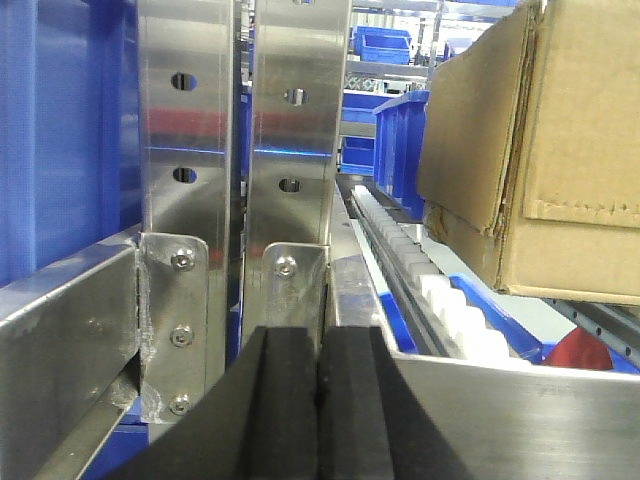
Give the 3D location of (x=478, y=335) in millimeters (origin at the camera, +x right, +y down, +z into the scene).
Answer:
(107, 73, 309)

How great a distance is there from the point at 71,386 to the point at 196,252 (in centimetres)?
8.7

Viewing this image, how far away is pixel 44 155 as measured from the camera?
246 millimetres

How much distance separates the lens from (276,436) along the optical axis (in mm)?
78

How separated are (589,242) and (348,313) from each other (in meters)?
0.18

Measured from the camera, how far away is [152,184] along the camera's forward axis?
24.0cm

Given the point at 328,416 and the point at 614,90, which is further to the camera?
the point at 614,90

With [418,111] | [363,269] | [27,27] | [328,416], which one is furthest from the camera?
[418,111]

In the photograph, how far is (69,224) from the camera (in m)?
0.29

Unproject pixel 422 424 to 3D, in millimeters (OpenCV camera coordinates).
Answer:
(18, 33, 79)

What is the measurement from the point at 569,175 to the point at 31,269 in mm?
313

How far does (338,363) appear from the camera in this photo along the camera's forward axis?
9.6 centimetres

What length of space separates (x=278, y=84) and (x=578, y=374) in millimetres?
176

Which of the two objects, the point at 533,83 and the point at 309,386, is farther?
the point at 533,83

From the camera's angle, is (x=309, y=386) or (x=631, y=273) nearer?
(x=309, y=386)

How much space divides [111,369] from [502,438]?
0.22 metres

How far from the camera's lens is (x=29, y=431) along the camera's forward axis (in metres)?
0.20

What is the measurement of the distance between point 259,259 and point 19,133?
0.439 feet

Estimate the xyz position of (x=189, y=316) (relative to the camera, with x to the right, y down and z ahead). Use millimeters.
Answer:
(-63, 53, 266)

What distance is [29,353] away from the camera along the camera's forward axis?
194 millimetres

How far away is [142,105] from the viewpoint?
25.4 cm

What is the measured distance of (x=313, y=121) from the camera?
0.25 m

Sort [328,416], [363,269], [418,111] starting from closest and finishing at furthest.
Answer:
[328,416] → [363,269] → [418,111]
